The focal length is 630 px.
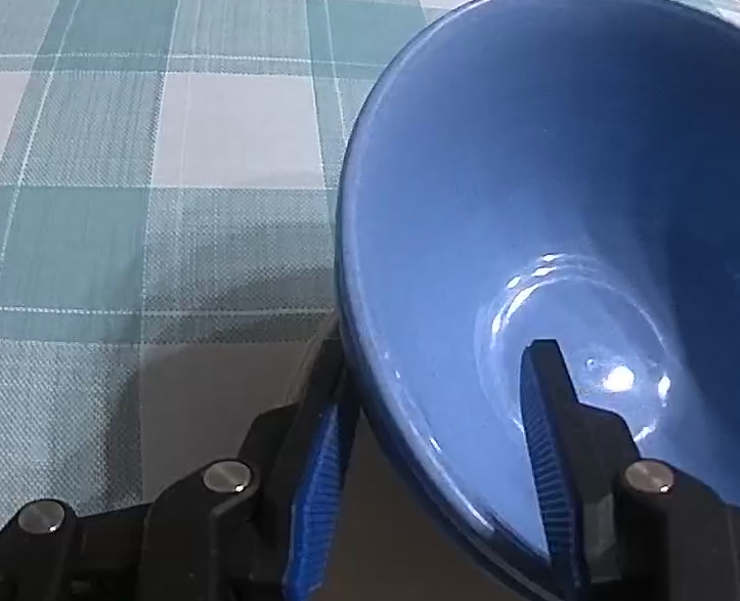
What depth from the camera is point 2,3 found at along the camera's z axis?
0.344 metres

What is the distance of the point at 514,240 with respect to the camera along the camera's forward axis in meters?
0.195

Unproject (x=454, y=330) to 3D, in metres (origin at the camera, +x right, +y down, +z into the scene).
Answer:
(0.024, 0.009, 0.177)

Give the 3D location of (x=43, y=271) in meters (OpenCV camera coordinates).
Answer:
(-0.149, -0.007, 0.259)

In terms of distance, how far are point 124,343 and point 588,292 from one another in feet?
0.607

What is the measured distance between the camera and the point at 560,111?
189 mm

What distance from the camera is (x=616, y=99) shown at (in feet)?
0.628

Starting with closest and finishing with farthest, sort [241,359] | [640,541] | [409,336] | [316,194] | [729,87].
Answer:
[640,541], [409,336], [729,87], [241,359], [316,194]

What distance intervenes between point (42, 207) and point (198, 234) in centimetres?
8.2

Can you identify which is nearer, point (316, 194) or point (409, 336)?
point (409, 336)

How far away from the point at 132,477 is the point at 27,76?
0.242m

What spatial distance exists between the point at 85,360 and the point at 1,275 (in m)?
0.061

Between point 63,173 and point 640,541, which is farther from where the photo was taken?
point 63,173

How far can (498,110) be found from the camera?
17.8cm

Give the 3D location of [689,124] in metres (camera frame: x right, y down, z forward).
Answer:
(0.111, -0.059, 0.191)

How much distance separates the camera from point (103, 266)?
268 mm

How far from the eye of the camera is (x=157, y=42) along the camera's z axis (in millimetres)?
349

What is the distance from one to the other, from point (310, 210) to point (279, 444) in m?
0.225

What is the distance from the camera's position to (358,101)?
35.5 cm

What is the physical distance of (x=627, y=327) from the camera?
0.203m

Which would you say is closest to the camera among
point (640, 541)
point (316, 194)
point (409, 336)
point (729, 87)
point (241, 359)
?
point (640, 541)

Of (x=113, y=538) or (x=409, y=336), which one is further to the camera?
(x=409, y=336)
